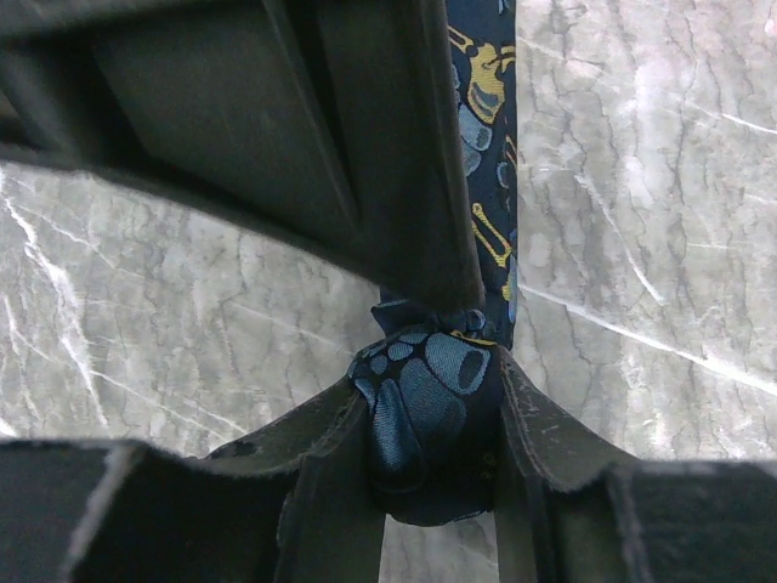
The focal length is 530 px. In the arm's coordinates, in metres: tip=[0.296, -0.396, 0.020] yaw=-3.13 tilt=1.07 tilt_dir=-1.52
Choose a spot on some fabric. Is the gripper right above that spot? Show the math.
Fabric: at (423, 375)
Where the gripper would land: (444, 356)
Error right in the image ≈ -0.001 m
Error up in the image ≈ -0.006 m
Image right, in the arm's axes = (cos(yaw), sin(yaw)) = (cos(-3.13), sin(-3.13)) = (-1.000, -0.012)
Image up, in the arm's axes = (-sin(yaw), cos(yaw)) = (0.012, -1.000)
Move = error right × image right + error up × image up = -0.001 × (-1.000, -0.012) + (-0.006) × (0.012, -1.000) = (0.001, 0.006) m
New position = tip + move = (0.296, -0.396) + (0.001, 0.006) = (0.297, -0.390) m
Length of the move = √(0.001² + 0.006²) = 0.006 m
Lined up (within 0.02 m)? 0.006 < 0.02, so yes
